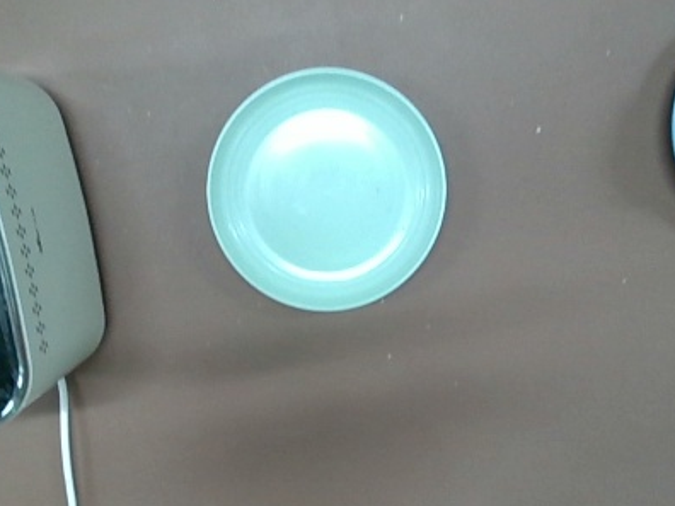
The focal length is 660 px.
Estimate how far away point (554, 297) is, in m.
0.591
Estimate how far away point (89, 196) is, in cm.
57.8
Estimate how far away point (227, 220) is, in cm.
56.5
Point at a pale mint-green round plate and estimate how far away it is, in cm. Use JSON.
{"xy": [328, 189], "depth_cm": 56.8}
